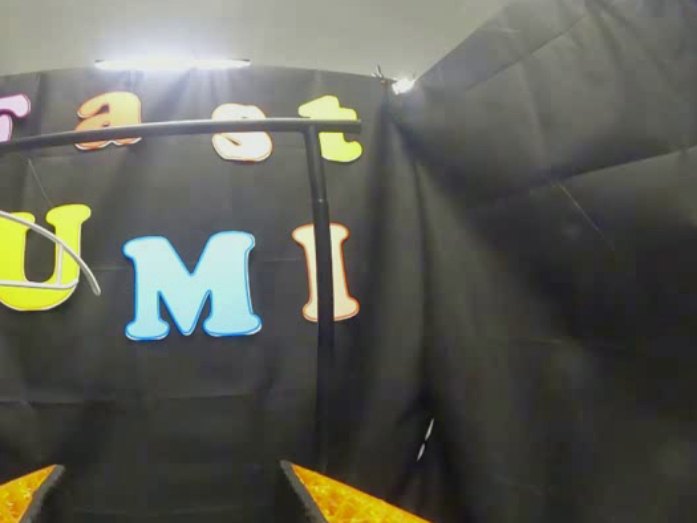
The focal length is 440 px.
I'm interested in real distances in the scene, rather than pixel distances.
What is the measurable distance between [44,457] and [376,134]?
56.57 inches

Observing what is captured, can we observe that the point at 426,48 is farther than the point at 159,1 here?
Yes

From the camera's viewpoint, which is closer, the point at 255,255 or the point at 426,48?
the point at 255,255

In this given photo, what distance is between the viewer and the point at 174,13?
7.019 ft

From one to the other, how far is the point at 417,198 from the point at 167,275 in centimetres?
75.8

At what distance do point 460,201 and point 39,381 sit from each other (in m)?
1.154

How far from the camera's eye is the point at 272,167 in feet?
3.927

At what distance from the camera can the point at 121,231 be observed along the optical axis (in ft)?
3.187

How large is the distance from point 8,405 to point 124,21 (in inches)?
104.47

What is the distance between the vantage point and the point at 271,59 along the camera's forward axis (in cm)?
276.2

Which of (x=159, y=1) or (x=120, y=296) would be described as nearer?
(x=120, y=296)

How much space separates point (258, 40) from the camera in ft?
8.392

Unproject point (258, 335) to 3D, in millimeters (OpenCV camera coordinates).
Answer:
(-224, 211, 1038)

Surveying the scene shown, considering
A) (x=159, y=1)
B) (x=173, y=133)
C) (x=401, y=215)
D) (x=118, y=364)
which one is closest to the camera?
(x=173, y=133)

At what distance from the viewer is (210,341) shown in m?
0.978

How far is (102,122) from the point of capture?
3.416ft

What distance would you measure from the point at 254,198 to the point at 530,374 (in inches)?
33.93

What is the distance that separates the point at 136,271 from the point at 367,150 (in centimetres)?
83.1

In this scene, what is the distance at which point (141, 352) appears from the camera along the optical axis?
890 millimetres

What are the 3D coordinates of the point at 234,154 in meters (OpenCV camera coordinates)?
(-0.312, -0.356, 1.168)

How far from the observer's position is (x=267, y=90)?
1.292 m

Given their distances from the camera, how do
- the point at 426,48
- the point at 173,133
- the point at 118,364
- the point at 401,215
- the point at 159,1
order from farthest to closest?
the point at 426,48 → the point at 159,1 → the point at 401,215 → the point at 118,364 → the point at 173,133

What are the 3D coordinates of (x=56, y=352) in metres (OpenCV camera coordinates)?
(-0.661, 0.242, 0.784)
